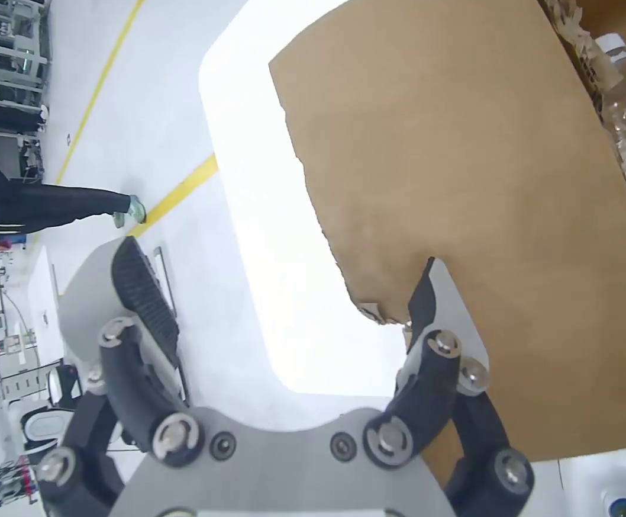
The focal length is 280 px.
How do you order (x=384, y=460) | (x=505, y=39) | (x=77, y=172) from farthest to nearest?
1. (x=77, y=172)
2. (x=505, y=39)
3. (x=384, y=460)

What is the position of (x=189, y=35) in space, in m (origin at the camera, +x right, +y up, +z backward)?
(-0.686, 1.242, -1.427)

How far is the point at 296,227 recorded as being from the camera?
0.397 metres

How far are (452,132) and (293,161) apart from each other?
28.7cm

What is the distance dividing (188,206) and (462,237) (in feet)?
5.513

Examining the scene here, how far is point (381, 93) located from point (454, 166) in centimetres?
4.8

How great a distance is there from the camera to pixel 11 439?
99.1cm

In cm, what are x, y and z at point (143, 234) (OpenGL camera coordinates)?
(-124.4, 17.6, -195.5)

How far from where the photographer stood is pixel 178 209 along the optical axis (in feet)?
5.383

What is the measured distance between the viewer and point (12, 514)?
123.48 inches

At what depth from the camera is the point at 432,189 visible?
12.8 cm

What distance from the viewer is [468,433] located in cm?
7.7

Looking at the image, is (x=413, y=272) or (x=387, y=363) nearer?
(x=413, y=272)

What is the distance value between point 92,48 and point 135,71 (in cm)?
104.7

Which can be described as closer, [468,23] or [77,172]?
[468,23]

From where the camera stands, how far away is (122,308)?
7.9 cm

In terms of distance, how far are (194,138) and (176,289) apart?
3.094 ft

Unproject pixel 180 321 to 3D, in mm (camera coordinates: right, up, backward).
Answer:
(-860, -413, -1771)

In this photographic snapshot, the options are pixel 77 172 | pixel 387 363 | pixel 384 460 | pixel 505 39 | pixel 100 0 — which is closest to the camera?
pixel 384 460

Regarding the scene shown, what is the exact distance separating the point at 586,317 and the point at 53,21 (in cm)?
541.7

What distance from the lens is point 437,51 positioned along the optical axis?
0.397 ft

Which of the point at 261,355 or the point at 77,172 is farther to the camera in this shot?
the point at 77,172

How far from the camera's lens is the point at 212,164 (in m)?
1.416
